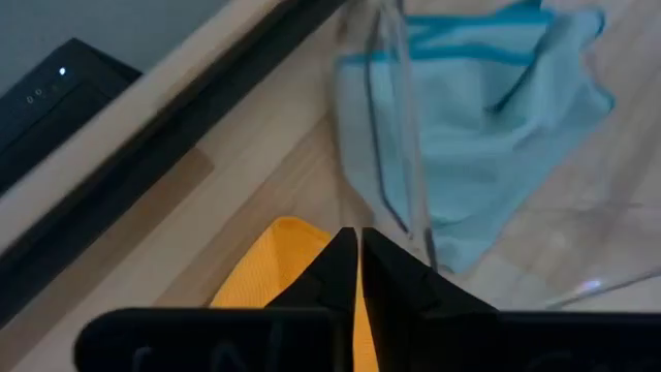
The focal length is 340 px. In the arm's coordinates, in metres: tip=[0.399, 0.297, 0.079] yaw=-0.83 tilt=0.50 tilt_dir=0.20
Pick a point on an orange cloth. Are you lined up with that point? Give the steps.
Orange cloth: at (287, 247)
Where the gripper would land: (311, 233)
Error right in the picture ~ -0.014 m
Error up in the picture ~ -0.006 m
Picture right, in the arm's axes = (cos(yaw), sin(yaw)) = (cos(-0.83), sin(-0.83)) = (0.675, -0.738)
Picture up, in the arm's axes = (-sin(yaw), cos(yaw)) = (0.738, 0.675)
Move = error right * picture right + error up * picture up = -0.014 * (0.675, -0.738) + (-0.006) * (0.738, 0.675) = (-0.014, 0.006) m
New position = tip + move = (0.399, 0.297) + (-0.014, 0.006) = (0.385, 0.303) m
Length of the move = sqrt((-0.014)**2 + 0.006**2) = 0.015 m
Lined up (within 0.02 m)? 0.015 < 0.02, so yes
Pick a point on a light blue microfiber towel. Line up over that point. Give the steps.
Light blue microfiber towel: at (512, 103)
Where the gripper would land: (311, 233)
Error right in the picture ~ 0.131 m
Error up in the picture ~ 0.082 m
Picture right, in the arm's axes = (cos(yaw), sin(yaw)) = (cos(-0.83), sin(-0.83)) = (0.675, -0.738)
Picture up, in the arm's axes = (-sin(yaw), cos(yaw)) = (0.738, 0.675)
Move = error right * picture right + error up * picture up = 0.131 * (0.675, -0.738) + 0.082 * (0.738, 0.675) = (0.149, -0.041) m
New position = tip + move = (0.399, 0.297) + (0.149, -0.041) = (0.548, 0.256) m
Length of the move = sqrt(0.149**2 + (-0.041)**2) = 0.155 m
Lined up to begin with (within 0.02 m)? 0.155 >= 0.02, so no
